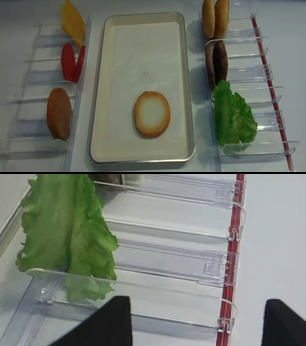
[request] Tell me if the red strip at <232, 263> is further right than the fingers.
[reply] yes
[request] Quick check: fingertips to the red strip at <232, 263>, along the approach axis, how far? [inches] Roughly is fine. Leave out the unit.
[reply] 8
